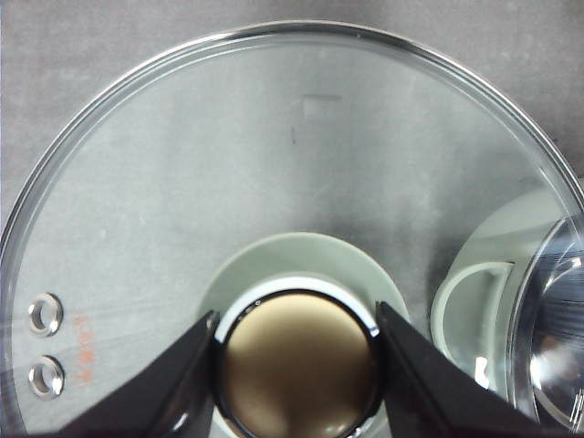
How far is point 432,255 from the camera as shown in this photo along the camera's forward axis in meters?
0.368

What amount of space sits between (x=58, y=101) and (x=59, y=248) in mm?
141

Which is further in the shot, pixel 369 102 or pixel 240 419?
pixel 369 102

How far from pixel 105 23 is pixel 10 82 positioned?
0.355 feet

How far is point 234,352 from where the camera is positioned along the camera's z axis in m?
0.101

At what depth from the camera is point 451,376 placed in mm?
86

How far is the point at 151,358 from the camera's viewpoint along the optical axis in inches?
14.36

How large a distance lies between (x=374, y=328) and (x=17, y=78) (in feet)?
1.473

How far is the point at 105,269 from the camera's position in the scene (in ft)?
1.233

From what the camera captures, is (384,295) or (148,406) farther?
(384,295)

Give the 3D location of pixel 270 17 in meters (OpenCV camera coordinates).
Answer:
(-0.032, -0.194, 0.402)

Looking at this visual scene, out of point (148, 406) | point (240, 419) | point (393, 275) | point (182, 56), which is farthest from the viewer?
point (393, 275)

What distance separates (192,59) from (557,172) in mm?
161

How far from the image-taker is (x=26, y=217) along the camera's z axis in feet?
0.558

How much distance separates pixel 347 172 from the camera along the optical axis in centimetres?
38.1

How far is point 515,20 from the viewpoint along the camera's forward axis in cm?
39.0

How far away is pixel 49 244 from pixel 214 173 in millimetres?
163

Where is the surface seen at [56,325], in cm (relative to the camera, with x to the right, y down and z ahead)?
(-21.9, 9.5, 36.9)

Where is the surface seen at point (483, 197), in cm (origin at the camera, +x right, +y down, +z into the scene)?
(16.1, -1.9, 37.3)

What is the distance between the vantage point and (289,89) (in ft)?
1.286

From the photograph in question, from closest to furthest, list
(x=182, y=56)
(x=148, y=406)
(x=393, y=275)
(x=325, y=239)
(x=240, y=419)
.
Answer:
(x=148, y=406) < (x=240, y=419) < (x=325, y=239) < (x=182, y=56) < (x=393, y=275)

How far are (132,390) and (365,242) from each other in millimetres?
303

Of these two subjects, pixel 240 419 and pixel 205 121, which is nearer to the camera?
pixel 240 419
